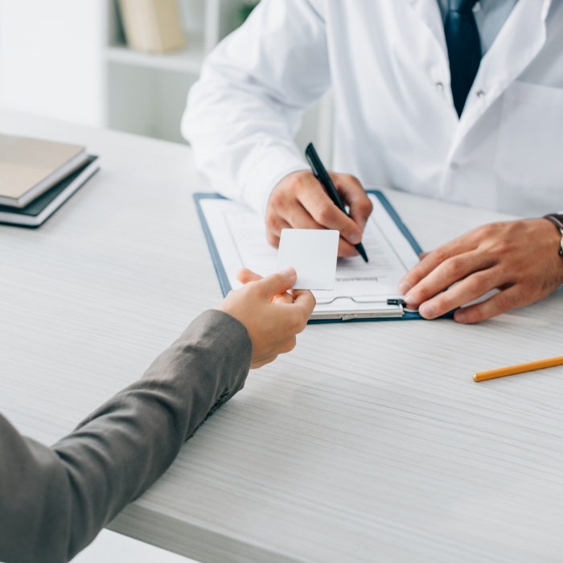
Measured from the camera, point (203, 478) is 800 millimetres away.
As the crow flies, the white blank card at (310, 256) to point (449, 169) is 367 millimetres.
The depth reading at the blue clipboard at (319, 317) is 968 millimetres.
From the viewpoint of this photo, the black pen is 1090 millimetres away.
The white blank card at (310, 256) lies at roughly 980 millimetres from the camera.
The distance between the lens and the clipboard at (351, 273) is 1038 millimetres.
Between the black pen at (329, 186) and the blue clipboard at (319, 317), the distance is 181 millimetres.
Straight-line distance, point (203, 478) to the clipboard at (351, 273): 315 millimetres.
